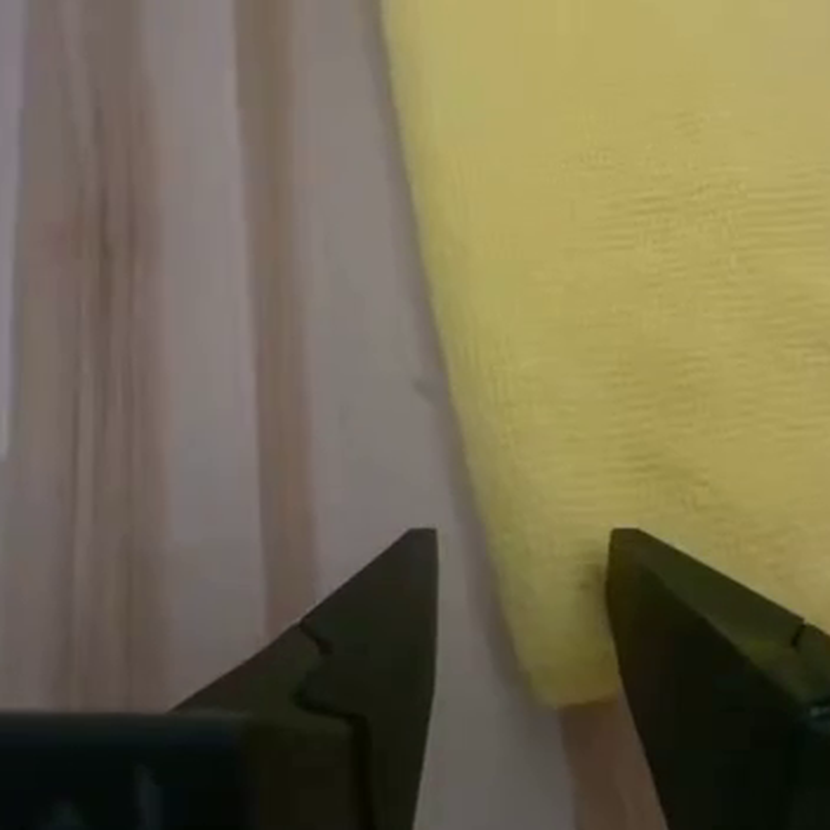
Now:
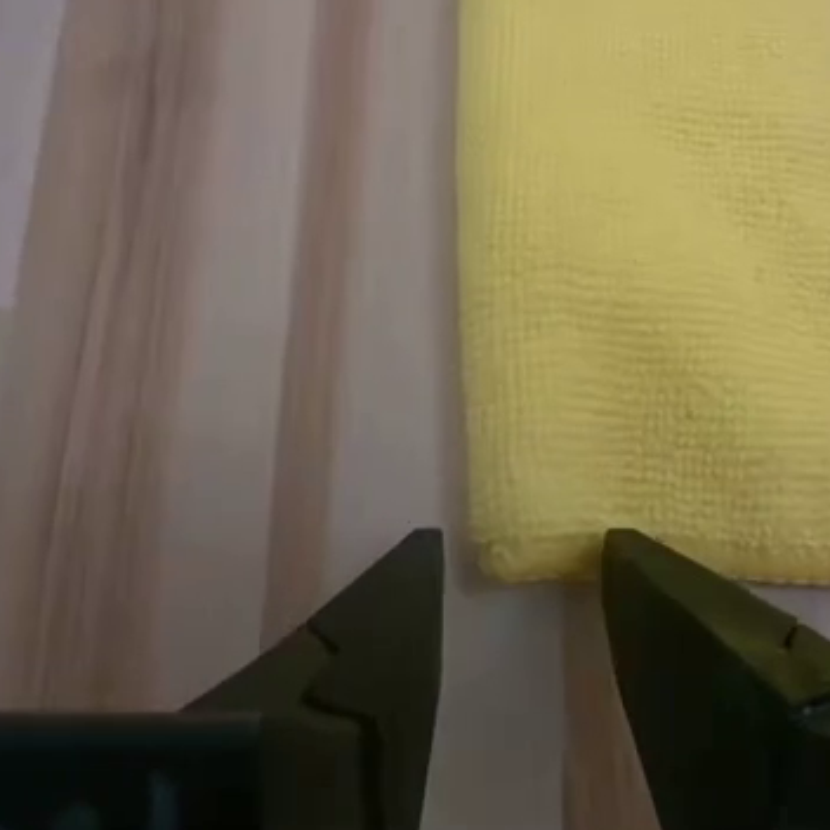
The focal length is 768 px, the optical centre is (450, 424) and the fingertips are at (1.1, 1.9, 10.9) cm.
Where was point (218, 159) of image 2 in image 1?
[173, 299]
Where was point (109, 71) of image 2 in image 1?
[65, 233]
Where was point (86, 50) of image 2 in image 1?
[42, 216]
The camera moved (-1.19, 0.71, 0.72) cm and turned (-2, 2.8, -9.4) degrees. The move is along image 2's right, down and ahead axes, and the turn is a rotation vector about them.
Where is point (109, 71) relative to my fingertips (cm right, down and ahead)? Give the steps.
Same point in image 1: (65, 233)
Lens distortion: small
Without the rotation = (65, 233) rotated by (2, -2.8, 9.4) degrees = (53, 133)
Disparity in y = 133 - 71 = 62 px
Pixels from centre = 133 - 424 = -291 px
Depth = (focal length · move down - pixels from centre · move ahead) / disparity = (768 · 0.71 - (-291) · 0.72) / 62 = (545.28 - (-209.52)) / 62 = 754.8 / 62 = 12.2 cm
Right of the camera = (x - centre x) · depth / focal length = (109 - 450) · 12.2 / 768 = -5.4 cm
Down from the camera = (y - centre y) · depth / focal length = (71 - 424) · 12.2 / 768 = -5.6 cm
Offset = (right, down, depth) - fingertips = (-5.4, -5.6, 12.2) - (1.1, 1.9, 10.9) = (-6.5, -7.5, 1.3) cm
Would closing now pinch that exact spot? no
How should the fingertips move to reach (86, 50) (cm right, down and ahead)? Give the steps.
Same point in image 1: (42, 216)
Lens distortion: small
Without the rotation = (42, 216) rotated by (2, -2.8, 9.4) degrees = (31, 111)
Disparity in y = 111 - 50 = 61 px
Pixels from centre = 111 - 424 = -313 px
Depth = (focal length · move down - pixels from centre · move ahead) / disparity = (768 · 0.71 - (-313) · 0.72) / 61 = (545.28 - (-225.36)) / 61 = 770.64 / 61 = 12.6 cm
Right of the camera = (x - centre x) · depth / focal length = (86 - 450) · 12.6 / 768 = -6.0 cm
Down from the camera = (y - centre y) · depth / focal length = (50 - 424) · 12.6 / 768 = -6.1 cm
Offset = (right, down, depth) - fingertips = (-6.0, -6.1, 12.6) - (1.1, 1.9, 10.9) = (-7.1, -8.0, 1.7) cm
Would closing now pinch that exact spot? no
